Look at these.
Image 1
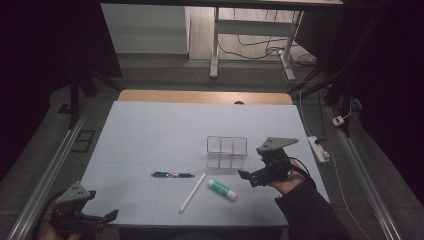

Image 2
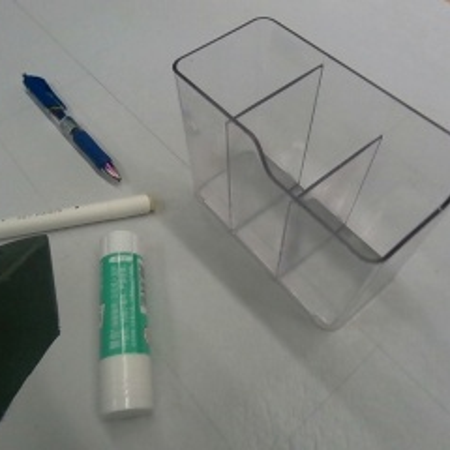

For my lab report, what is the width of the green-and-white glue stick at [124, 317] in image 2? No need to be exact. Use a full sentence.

Width-wise, the green-and-white glue stick at [124, 317] in image 2 comes in at 23mm.

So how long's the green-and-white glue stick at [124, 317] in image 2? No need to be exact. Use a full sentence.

The length of the green-and-white glue stick at [124, 317] in image 2 is about 96mm.

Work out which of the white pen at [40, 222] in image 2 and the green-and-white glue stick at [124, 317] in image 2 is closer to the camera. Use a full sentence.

Between the white pen at [40, 222] in image 2 and the green-and-white glue stick at [124, 317] in image 2, the one more in the foreground is the green-and-white glue stick.

